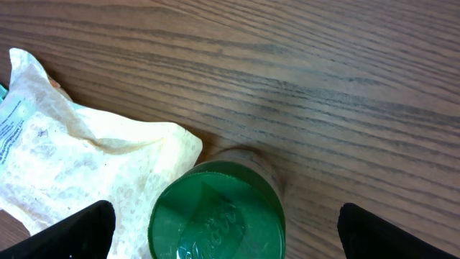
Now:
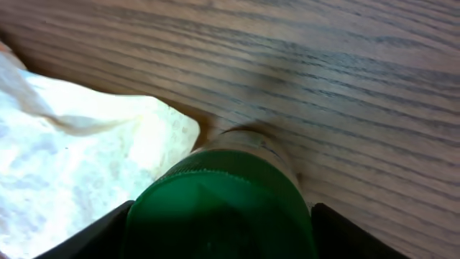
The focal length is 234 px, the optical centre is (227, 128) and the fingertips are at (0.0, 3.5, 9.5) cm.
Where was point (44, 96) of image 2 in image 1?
[86, 122]
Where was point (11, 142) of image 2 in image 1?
[57, 159]
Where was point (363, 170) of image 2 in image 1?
[344, 182]
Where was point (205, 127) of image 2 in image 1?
[208, 145]
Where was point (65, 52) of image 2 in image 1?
[104, 88]
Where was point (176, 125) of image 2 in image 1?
[188, 144]
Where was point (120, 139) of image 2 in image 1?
[147, 157]
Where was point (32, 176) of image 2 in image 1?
[74, 188]
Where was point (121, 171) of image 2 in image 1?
[146, 184]
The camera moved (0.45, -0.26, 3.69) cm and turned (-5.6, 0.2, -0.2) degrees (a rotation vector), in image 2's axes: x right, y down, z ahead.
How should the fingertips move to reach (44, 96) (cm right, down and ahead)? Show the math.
Match in image 1: (86, 122)
Lens distortion: small
With the camera's turn undone = (86, 122) rotated by (5.6, -0.2, 0.2) degrees = (84, 98)
Disparity in x = 84 - 44 = 40 px
Pixels from centre = 84 - 227 = -143 px
Depth = (focal length × move right - pixels from centre × move ahead) / disparity = (234 × 0.45 - (-143) × 3.69) / 40 = (105.3 - (-527.67)) / 40 = 632.97 / 40 = 15.8 cm
Right of the camera ≈ -12.6 cm
Down from the camera ≈ -2.2 cm
Offset = (right, down, depth) - fingertips = (-12.6, -2.2, 15.8) - (0.0, 3.5, 9.5) = (-12.6, -5.7, 6.3) cm
Between the fingers? no
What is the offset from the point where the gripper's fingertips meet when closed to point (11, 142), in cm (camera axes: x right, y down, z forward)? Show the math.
Match in image 1: (57, 159)
Lens distortion: small
With the camera's turn undone = (57, 159) rotated by (5.6, -0.2, 0.2) degrees = (57, 135)
Disparity in x = 57 - 11 = 46 px
Pixels from centre = 57 - 227 = -170 px
Depth = (focal length × move right - pixels from centre × move ahead) / disparity = (234 × 0.45 - (-170) × 3.69) / 46 = (105.3 - (-627.3)) / 46 = 732.6 / 46 = 15.9 cm
Right of the camera ≈ -14.9 cm
Down from the camera ≈ 0.9 cm
Offset = (right, down, depth) - fingertips = (-14.9, 0.9, 15.9) - (0.0, 3.5, 9.5) = (-14.9, -2.6, 6.4) cm
Between the fingers? no
